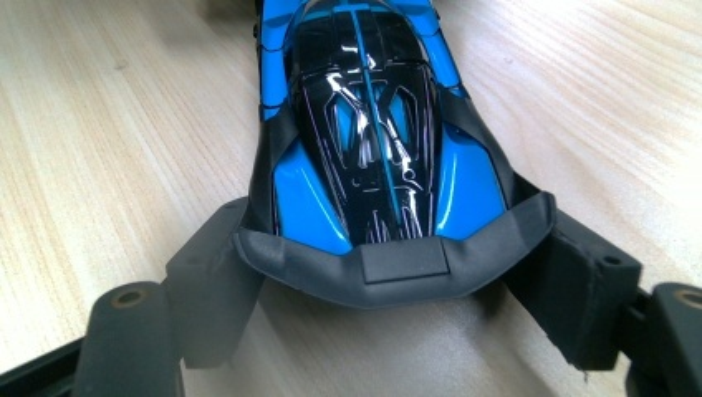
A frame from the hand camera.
I need the actual distance from pixel (391, 103) to pixel (199, 53), not the on-screen one. (in cm) Answer in JSON.
Answer: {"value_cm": 10.4}
I want to know how far pixel (338, 339) is from the camera. (in cm) Answer in JSON.
Answer: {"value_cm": 9.5}
How far into the scene is pixel (408, 298), counting from the camera in cm? Answer in JSON.
Answer: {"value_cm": 6.9}
